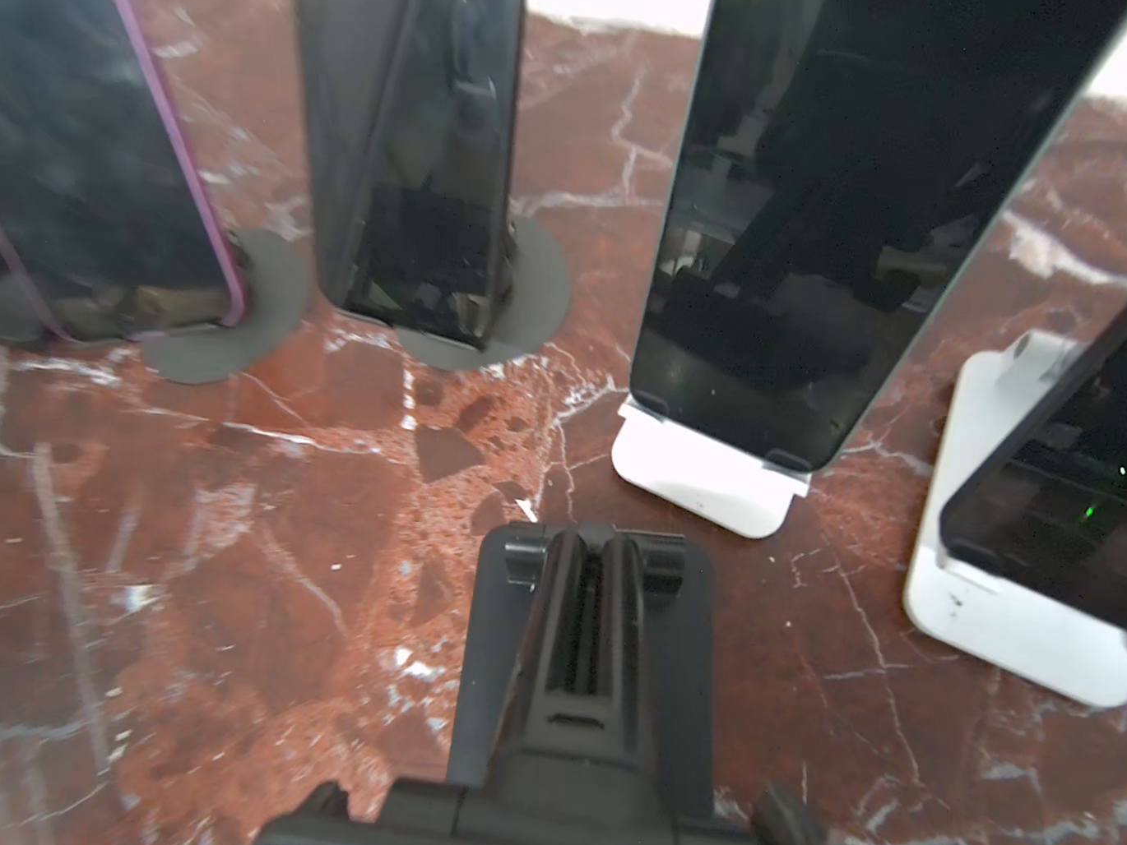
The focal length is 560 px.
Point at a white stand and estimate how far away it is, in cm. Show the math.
Position in the image: (721, 482)
Edge pixels: (616, 436), (787, 510)
Size in pixels = sqrt((787 - 616)^2 + (510 - 436)^2) = 186 px
Physical size: about 6.6 cm
Depth = focal length * physical size / size in pixels = 560 * 6.6 / 186 = 19.9 cm
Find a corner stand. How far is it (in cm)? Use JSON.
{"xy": [973, 609], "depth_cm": 18.1}
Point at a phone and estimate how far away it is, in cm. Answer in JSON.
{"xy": [35, 79], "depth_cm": 16.9}
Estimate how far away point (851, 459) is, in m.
0.21
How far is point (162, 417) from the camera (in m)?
0.24
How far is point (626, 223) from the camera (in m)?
0.26
